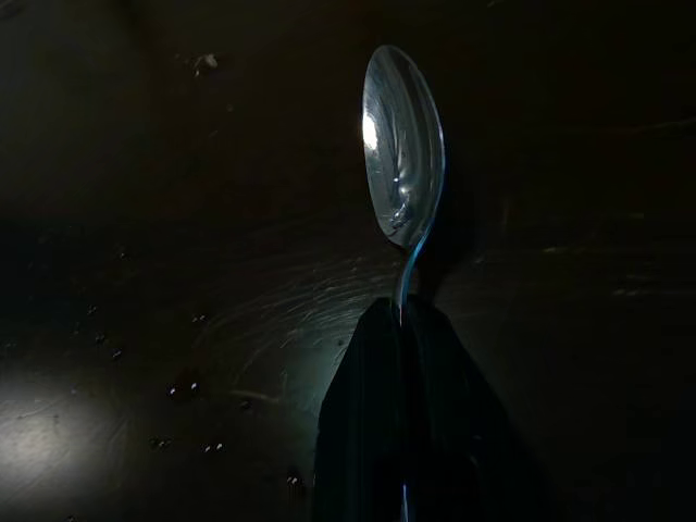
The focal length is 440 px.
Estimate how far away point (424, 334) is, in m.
0.09
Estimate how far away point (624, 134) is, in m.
0.12
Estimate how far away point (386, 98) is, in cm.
12.0
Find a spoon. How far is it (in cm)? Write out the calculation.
Location: (402, 131)
Edge pixels: (370, 188), (444, 180)
Span in the image = √((444 - 370)² + (188 - 180)²) = 74 px
Real span ≈ 2.0 cm
Distance from the camera = focal length × real span / span in the image = 440 × 2.0 / 74 = 11.9 cm
